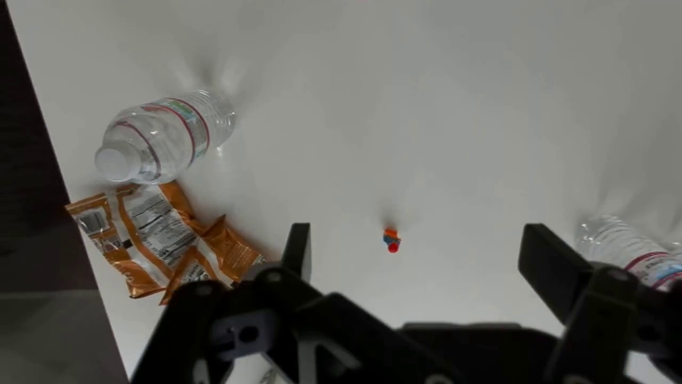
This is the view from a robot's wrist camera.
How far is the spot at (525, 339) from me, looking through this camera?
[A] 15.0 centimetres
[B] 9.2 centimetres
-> B
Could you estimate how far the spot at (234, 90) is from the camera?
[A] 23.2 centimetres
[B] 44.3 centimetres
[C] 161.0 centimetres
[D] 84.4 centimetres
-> B
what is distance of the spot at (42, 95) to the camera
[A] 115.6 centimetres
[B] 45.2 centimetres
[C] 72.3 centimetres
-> B
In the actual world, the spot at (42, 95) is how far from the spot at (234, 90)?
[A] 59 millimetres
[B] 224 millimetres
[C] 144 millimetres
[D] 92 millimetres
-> B
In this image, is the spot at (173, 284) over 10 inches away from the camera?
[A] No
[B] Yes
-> B
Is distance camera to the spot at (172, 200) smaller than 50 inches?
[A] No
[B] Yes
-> B
